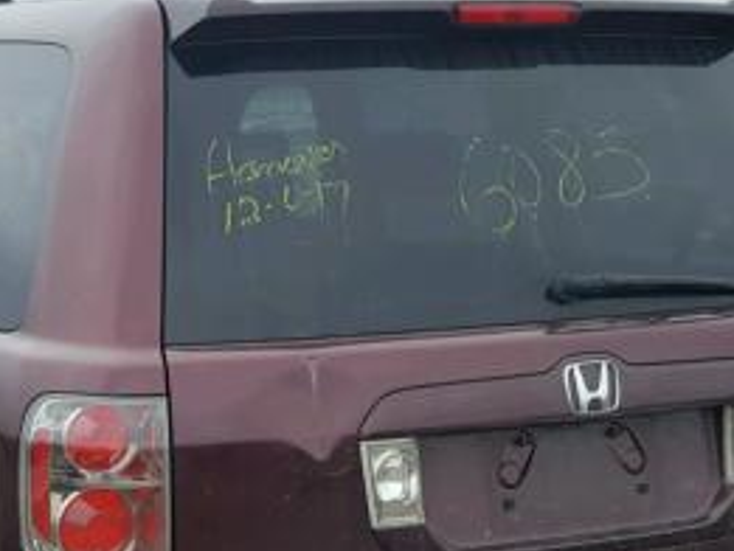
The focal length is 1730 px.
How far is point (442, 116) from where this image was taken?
3222mm

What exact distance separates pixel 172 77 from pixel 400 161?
17.3 inches

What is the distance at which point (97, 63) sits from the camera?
10.0 ft

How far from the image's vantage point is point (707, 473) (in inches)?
127

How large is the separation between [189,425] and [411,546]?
1.47 ft

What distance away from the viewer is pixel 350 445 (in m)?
2.89

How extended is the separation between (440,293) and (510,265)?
0.16 meters

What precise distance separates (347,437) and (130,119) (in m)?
0.66

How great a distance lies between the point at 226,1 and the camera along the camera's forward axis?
3.05 meters

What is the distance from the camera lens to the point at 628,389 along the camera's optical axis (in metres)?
3.12

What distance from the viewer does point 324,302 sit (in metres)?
2.99

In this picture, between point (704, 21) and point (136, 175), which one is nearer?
point (136, 175)

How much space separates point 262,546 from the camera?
283 cm

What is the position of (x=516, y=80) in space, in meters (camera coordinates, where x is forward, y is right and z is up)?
(3.32, 0.28, 0.36)

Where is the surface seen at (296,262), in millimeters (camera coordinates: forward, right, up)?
(2998, -121, 22)

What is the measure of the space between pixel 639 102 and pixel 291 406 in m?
1.03

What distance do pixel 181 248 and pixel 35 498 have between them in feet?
1.60

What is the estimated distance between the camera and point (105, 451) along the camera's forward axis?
109 inches

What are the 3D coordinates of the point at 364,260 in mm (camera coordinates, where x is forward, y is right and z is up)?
(3057, -6, 27)
